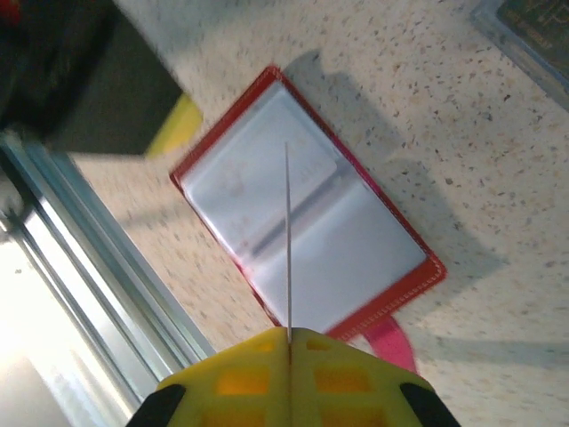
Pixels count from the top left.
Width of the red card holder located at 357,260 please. About 9.9 cm.
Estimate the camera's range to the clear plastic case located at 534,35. Depth: 16.4 cm.
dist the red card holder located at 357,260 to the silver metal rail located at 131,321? Close to 18.6 cm.
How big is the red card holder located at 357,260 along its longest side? Probably 15.8 cm.
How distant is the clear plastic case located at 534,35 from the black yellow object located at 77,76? Close to 20.0 cm.
